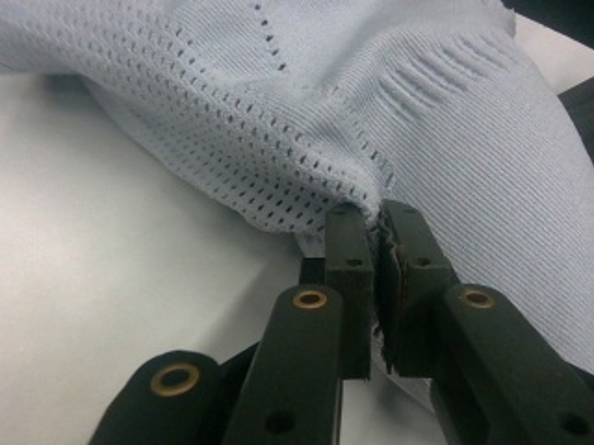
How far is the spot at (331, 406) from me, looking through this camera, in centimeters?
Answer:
~5.0 centimeters
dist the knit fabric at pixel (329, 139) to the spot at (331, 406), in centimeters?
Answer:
~7.1 centimeters
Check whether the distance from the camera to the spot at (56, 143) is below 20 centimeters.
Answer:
Yes
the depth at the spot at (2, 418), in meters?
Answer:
~0.107 meters
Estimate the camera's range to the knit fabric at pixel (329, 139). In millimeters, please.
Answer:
~105 millimeters
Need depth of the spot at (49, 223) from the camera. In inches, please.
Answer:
~5.5 inches
